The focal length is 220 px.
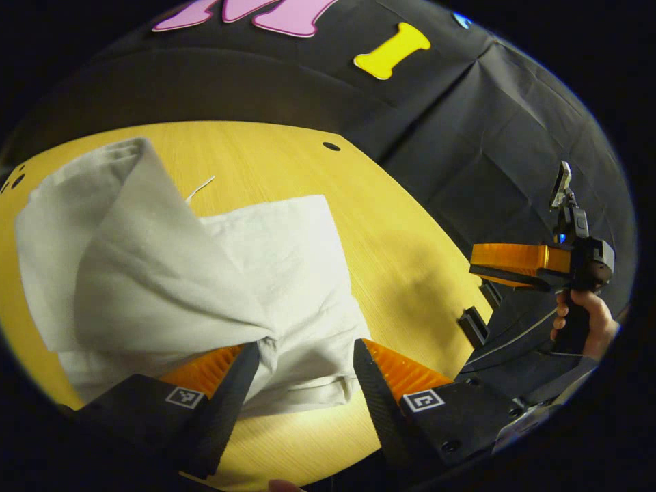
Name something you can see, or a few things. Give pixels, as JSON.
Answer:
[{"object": "tabletop", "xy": [405, 260]}]

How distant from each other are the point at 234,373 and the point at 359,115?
2.514 ft

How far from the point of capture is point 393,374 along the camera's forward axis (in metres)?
0.093

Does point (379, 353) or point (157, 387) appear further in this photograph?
point (379, 353)

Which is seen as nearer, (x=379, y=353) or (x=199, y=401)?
(x=199, y=401)

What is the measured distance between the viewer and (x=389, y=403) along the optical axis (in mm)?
68

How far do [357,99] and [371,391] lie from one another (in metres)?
0.723

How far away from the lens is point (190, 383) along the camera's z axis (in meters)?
0.066

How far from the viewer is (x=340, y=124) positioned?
23.91 inches

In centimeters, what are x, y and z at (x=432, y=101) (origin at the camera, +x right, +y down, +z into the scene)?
(43.1, -64.8, 61.2)

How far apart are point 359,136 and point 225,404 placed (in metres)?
0.847

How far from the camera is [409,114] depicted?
26.22 inches

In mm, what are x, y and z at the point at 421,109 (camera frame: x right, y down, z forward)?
(385, -611, 651)

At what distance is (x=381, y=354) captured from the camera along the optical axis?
0.117 meters

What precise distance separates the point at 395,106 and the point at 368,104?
13.3 centimetres

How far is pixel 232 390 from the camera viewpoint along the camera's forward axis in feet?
0.252

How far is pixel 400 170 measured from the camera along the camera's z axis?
2.835 feet
